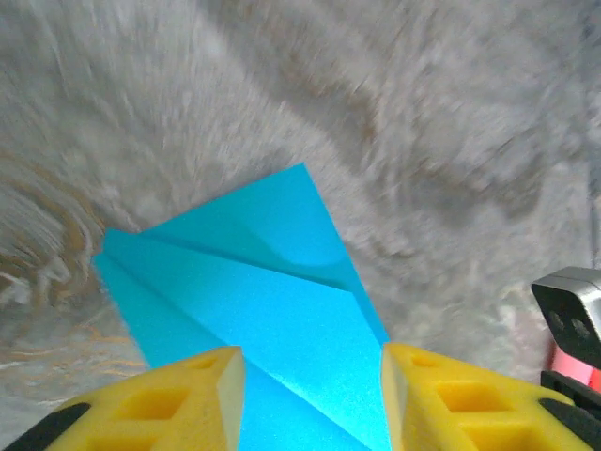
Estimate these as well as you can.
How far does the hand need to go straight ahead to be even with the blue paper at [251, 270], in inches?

2.8 in forward.

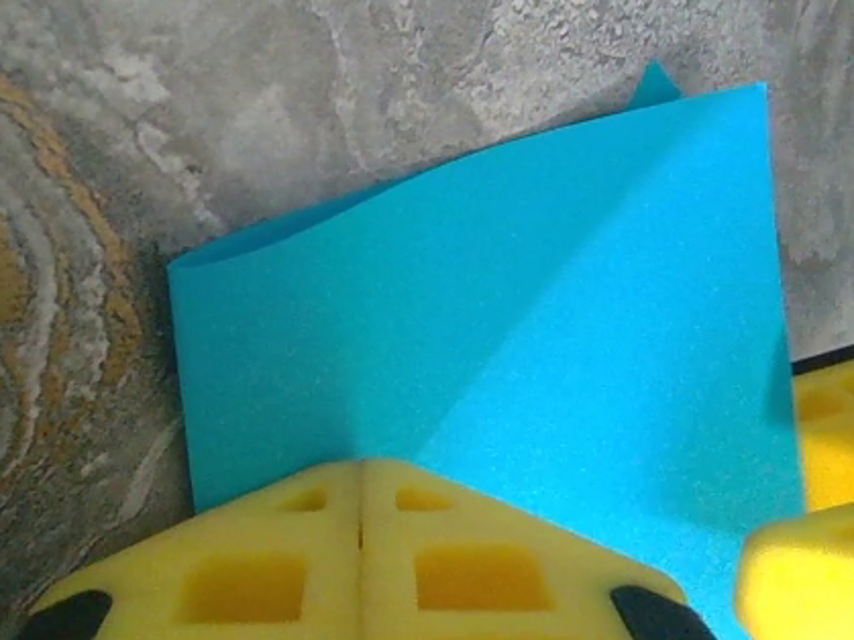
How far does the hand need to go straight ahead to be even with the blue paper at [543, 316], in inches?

0.8 in forward.

